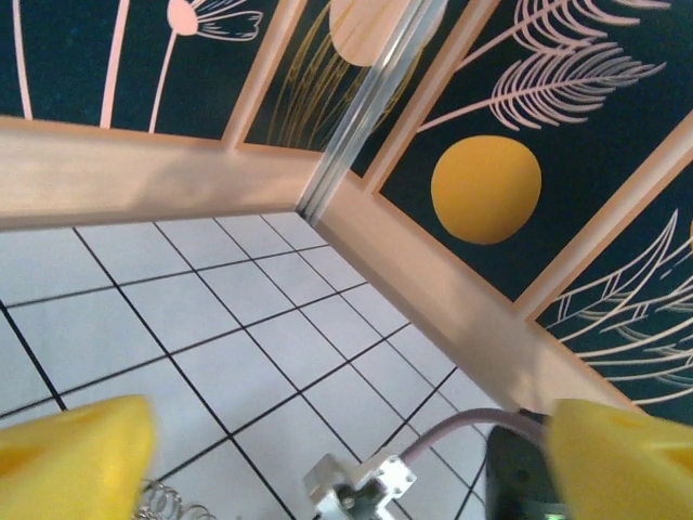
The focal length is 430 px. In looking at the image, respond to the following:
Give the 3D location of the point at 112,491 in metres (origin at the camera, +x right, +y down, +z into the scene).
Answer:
(-0.044, 0.043, 0.080)

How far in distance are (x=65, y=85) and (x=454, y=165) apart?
0.551 meters

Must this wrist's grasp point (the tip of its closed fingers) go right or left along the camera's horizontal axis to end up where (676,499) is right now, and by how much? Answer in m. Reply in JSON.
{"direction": "right", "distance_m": 0.046}

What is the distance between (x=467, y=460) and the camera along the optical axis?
51.4cm

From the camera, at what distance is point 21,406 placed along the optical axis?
0.311 meters

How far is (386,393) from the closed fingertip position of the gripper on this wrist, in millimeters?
463

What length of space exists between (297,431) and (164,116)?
0.387 m

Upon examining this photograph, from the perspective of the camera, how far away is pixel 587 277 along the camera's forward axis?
25.16 inches

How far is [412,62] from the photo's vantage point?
0.726 m

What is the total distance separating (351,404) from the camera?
48.9 cm

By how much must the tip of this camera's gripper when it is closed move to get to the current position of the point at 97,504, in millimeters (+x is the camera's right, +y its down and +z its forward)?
(-45, 9, -18)

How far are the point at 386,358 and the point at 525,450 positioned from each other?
1.200ft

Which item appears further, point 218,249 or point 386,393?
point 218,249

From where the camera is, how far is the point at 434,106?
722mm

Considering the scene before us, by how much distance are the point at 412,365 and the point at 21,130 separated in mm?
528

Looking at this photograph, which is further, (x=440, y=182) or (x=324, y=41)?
(x=440, y=182)

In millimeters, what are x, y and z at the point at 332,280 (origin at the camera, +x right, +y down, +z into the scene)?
(-18, 28, 685)

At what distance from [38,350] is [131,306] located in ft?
0.321

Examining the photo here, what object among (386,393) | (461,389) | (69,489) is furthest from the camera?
(461,389)

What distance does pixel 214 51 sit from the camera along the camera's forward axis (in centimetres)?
49.4

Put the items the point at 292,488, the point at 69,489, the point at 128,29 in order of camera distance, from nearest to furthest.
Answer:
the point at 69,489, the point at 292,488, the point at 128,29

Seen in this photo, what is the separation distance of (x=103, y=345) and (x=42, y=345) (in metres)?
0.046

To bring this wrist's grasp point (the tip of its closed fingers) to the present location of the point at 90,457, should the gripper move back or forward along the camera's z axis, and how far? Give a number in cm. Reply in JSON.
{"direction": "back", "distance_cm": 2.1}

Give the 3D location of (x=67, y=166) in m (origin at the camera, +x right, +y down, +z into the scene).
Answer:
(-0.297, -0.103, 0.455)

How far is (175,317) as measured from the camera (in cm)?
45.5

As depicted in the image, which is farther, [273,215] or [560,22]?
[273,215]

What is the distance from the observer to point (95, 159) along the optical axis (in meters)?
0.474
